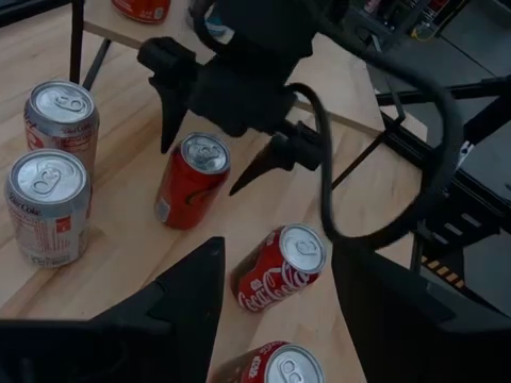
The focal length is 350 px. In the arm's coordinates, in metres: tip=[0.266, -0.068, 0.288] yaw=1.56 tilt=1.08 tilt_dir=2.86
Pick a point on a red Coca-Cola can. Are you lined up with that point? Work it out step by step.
Red Coca-Cola can: pixel (281, 362)
Where the gripper would land if lowered straight down: below the image
Offset right in the image ≈ 0.101 m
Offset up in the image ≈ 0.011 m
Image right, in the arm's axes = (cos(yaw), sin(yaw)) = (cos(1.56), sin(1.56)) = (0.011, 1.000)
Image up, in the arm's axes = (-sin(yaw), cos(yaw)) = (-1.000, 0.011)
Move = offset right · image right + offset up · image up = 0.101 · (0.011, 1.000) + 0.011 · (-1.000, 0.011) = (-0.010, 0.101) m
Target = tip + move = (0.266, -0.068) + (-0.010, 0.101) = (0.256, 0.033) m
Distance to move = √((-0.010)² + 0.101²) = 0.101 m
Lined up (within 0.02 m)? 0.101 ≥ 0.02, so no
